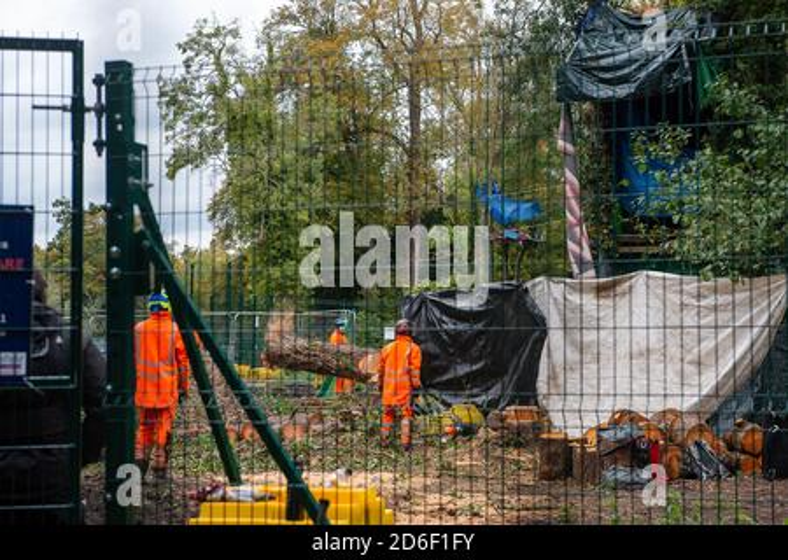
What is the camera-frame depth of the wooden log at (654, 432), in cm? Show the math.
Edges: (641, 431), (665, 431)
Physical size across the line of sight ≈ 25.1 cm
Apparent size = 665 - 641 = 24 px
Focal length ≈ 1060 px
Distance = focal length · physical size / apparent size = 1060 · 25.1 / 24 = 1108.6 cm
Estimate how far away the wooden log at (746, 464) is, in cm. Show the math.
Edges: (734, 464), (762, 464)
Physical size across the line of sight ≈ 29.7 cm
Apparent size = 762 - 734 = 28 px
Distance = focal length · physical size / apparent size = 1060 · 29.7 / 28 = 1124.4 cm
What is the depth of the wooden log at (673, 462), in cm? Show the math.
Edges: (671, 444), (672, 480)
Physical size across the line of sight ≈ 36.4 cm
Apparent size = √((672 - 671)² + (480 - 444)²) = 36 px
Distance = focal length · physical size / apparent size = 1060 · 36.4 / 36 = 1071.8 cm
